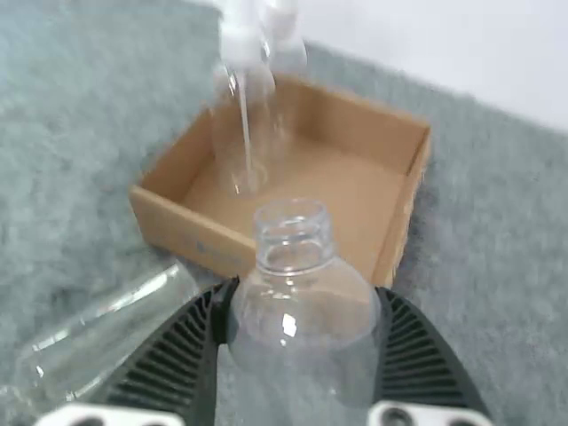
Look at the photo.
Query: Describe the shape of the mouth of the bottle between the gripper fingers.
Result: Round
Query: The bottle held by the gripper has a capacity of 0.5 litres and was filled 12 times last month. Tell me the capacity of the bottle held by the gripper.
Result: The bottle held by the gripper has a capacity of 0.5 litres.
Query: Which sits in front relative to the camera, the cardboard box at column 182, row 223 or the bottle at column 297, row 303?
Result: The bottle is closer to the camera.
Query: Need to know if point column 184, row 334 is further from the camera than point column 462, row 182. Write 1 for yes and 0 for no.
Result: 0
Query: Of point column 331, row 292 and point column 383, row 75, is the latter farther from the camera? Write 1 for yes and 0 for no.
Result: 1
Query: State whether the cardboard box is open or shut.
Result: Open at the top
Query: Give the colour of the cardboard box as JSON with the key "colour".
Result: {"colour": "brown"}
